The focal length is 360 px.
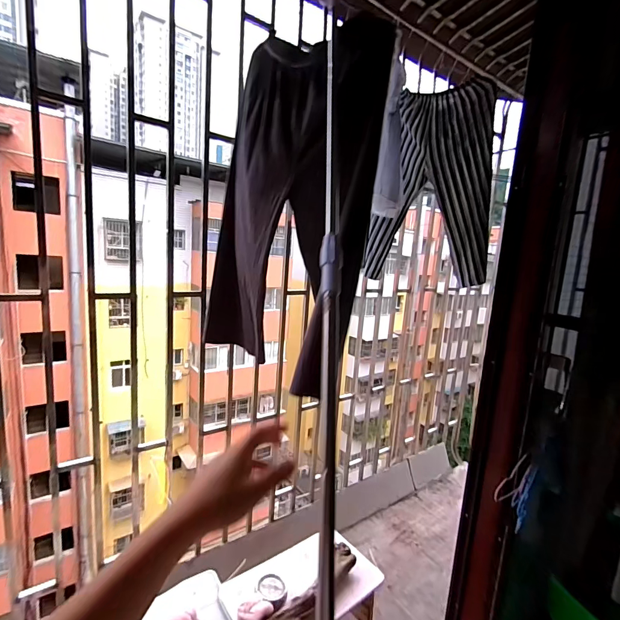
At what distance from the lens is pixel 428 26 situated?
1754 millimetres

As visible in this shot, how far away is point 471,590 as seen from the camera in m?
1.090

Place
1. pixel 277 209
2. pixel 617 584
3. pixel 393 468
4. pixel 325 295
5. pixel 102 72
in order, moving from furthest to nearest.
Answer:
pixel 393 468, pixel 617 584, pixel 102 72, pixel 277 209, pixel 325 295

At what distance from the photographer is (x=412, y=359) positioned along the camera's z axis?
2.399m

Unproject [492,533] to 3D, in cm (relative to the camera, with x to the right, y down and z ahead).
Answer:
(52.9, 65.0, 103.4)

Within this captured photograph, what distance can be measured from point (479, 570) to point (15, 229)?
5.579 feet

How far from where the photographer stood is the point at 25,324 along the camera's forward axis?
3.688 feet

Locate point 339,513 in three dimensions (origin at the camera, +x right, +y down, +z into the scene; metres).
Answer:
(0.167, 1.162, 2.034)

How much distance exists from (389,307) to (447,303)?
0.578 metres

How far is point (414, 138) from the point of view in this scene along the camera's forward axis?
1.479 meters

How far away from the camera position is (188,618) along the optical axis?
1113mm

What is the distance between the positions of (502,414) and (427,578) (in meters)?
1.293

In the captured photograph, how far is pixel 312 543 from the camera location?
148.3cm

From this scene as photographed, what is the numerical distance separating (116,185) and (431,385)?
2.234m

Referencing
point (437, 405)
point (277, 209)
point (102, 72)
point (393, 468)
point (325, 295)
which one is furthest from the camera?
point (437, 405)

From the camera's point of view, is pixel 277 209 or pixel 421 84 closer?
pixel 277 209

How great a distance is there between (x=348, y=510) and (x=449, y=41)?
261.9cm

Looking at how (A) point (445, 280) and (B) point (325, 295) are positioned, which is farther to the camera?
(A) point (445, 280)

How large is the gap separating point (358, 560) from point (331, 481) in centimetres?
126.4

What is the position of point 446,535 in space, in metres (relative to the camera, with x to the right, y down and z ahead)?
(0.767, 1.268, 2.001)

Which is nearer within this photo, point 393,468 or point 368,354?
point 368,354

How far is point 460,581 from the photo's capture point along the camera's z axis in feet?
3.673

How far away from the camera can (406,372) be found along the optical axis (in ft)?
7.877
